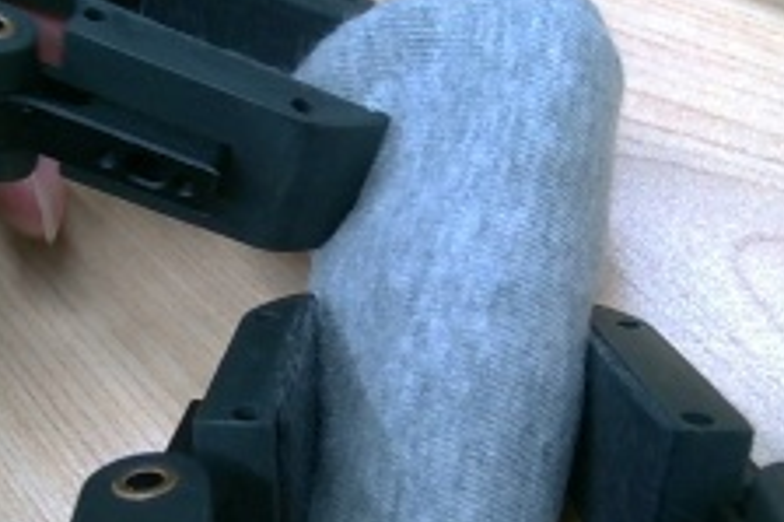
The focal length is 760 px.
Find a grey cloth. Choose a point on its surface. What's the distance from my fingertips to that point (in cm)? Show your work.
Where the fingertips would meet: at (436, 380), depth ≈ 11.2 cm
Grey cloth: at (456, 264), depth ≈ 8.0 cm
Forward = object depth - fingertip depth = 8.0 - 11.2 = -3.2 cm
Right of the fingertips ≈ 0.0 cm
Down from the fingertips ≈ -1.4 cm
Distance = sqrt(forward^2 + right^2 + down^2) = sqrt((-3.2)^2 + 0.0^2 + (-1.4)^2) = 3.5 cm
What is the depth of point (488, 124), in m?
0.084
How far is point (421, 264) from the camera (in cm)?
8.2
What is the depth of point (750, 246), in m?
0.114
